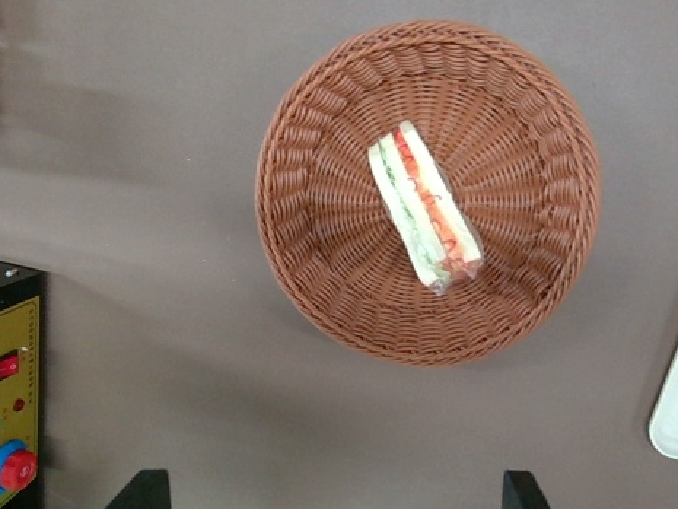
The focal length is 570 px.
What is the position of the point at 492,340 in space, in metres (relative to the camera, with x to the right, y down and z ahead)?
(0.140, 0.079, 0.503)

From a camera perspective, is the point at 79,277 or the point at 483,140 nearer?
the point at 483,140

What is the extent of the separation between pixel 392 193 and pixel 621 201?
217 mm

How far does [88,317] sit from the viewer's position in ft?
2.07

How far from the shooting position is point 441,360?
0.51 metres

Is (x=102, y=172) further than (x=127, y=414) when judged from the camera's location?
No

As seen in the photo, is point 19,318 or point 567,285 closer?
point 567,285

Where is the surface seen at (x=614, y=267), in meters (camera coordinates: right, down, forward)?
(0.262, 0.012, 0.518)

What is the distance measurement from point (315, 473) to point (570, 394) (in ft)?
0.96

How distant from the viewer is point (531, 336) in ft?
1.79

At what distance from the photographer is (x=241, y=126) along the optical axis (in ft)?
1.83

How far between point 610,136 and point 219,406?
19.01 inches

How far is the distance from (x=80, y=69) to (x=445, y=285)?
40.9cm

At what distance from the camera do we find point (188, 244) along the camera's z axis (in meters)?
0.59

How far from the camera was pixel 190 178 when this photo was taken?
1.893ft

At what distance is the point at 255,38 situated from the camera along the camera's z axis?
53.6 centimetres

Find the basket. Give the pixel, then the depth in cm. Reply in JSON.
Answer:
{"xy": [308, 254], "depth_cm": 54.8}

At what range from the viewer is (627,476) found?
558 mm
